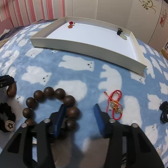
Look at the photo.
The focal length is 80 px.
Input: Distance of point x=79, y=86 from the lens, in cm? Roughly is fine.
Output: 14 cm
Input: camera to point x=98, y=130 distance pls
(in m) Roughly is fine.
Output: 0.11 m
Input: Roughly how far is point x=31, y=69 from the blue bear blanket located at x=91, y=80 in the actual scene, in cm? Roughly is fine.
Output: 14 cm
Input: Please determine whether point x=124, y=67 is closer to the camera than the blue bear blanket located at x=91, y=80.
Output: no
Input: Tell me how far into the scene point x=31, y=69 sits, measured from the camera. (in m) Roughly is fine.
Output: 0.15 m
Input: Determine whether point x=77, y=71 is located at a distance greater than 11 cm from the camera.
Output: yes
